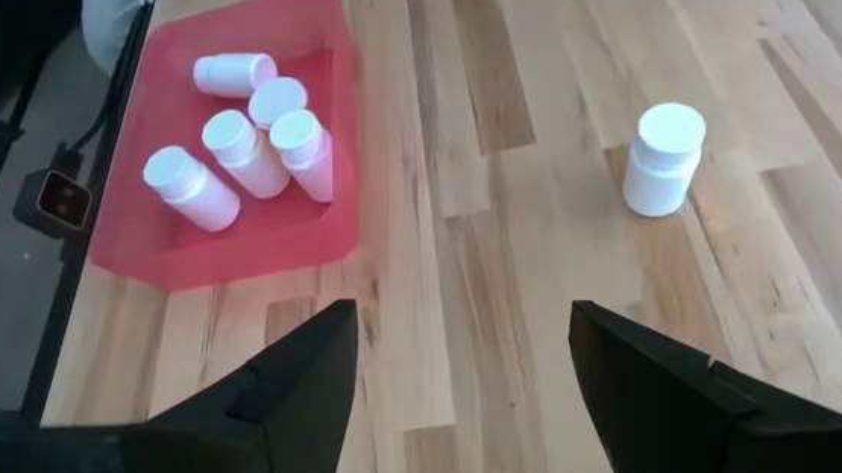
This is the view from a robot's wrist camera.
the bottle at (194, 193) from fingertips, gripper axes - left by 17.9 cm; down by 4.2 cm; forward by 24.9 cm
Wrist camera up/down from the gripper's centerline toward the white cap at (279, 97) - up
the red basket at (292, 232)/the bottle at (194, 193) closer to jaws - the red basket
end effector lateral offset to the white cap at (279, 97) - left by 12.0 cm
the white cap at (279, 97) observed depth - 36.8 cm
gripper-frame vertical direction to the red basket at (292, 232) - down
